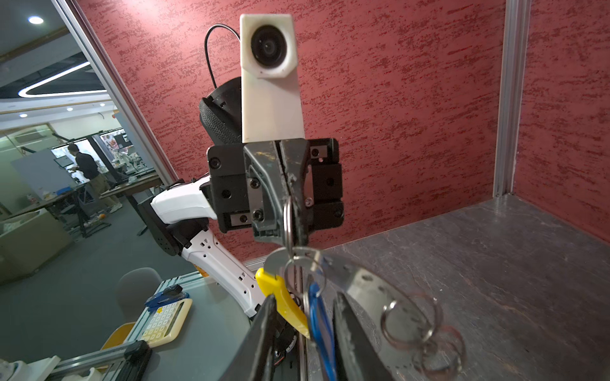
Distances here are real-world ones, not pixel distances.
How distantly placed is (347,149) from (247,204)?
0.54 m

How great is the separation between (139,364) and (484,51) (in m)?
1.21

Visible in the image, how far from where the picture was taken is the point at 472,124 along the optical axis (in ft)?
2.14

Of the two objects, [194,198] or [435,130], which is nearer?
[194,198]

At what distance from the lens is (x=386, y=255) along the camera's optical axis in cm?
64.1

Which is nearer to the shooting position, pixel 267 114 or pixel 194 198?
pixel 267 114

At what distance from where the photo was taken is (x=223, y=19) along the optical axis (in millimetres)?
523

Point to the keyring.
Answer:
(363,283)

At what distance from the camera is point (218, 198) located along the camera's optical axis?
6.28 inches

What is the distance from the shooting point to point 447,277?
52.9 cm

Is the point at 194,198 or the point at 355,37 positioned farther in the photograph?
the point at 355,37

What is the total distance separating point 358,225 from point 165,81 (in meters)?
0.72

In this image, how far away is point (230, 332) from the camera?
1.927 ft

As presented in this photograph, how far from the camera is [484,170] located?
28.09 inches

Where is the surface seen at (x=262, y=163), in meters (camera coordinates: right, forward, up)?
(-0.022, 0.122, 0.011)

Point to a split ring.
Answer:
(288, 217)

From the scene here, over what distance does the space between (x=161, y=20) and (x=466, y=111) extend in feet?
2.81

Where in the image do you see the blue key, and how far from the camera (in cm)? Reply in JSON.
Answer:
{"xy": [318, 326], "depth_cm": 7.5}

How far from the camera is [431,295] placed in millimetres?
501

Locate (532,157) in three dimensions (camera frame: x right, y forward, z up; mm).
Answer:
(662, 612, 73)
